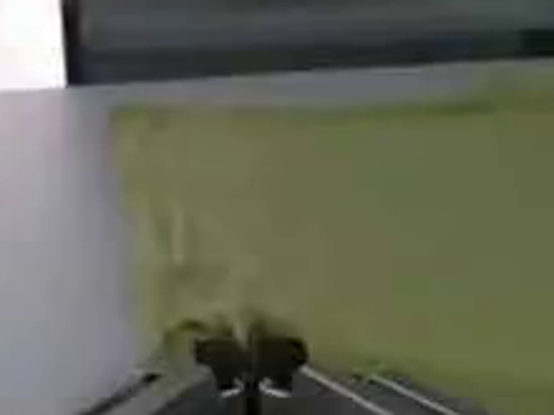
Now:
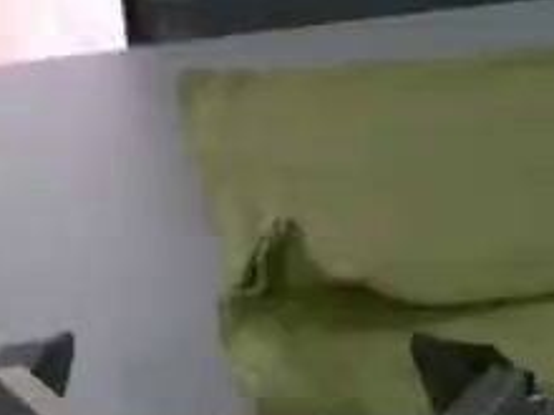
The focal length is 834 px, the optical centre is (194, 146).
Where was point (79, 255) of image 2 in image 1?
[22, 238]
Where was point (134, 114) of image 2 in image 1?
[71, 139]
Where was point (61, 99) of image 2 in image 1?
[9, 125]
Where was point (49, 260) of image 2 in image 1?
out of view
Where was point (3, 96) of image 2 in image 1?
out of view
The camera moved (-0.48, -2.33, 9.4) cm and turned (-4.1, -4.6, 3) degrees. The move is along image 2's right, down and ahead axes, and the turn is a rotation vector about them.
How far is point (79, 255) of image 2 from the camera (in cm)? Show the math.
In image 1: (22, 238)
Lens distortion: small
With the camera's turn undone = (22, 238) rotated by (4.1, 4.6, -3) degrees = (95, 184)
Shift in y = 184 - 255 = -71 px
Pixels from centre = 184 - 146 = 38 px
Depth = (focal length × move down - pixels from centre × move ahead) / shift = (834 × (-2.33) - 38 × 9.4) / (-71) = (-1943.22 - 357.2) / (-71) = -2300.42 / (-71) = 32.4 cm
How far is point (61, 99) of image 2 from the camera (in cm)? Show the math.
In image 1: (9, 125)
Lens distortion: small
With the camera's turn undone = (9, 125) rotated by (4.1, 4.6, -3) degrees = (75, 74)
Shift in y = 74 - 99 = -25 px
Pixels from centre = 74 - 146 = -72 px
Depth = (focal length × move down - pixels from centre × move ahead) / shift = (834 × (-2.33) - (-72) × 9.4) / (-25) = (-1943.22 - (-676.8)) / (-25) = -1266.42 / (-25) = 50.7 cm
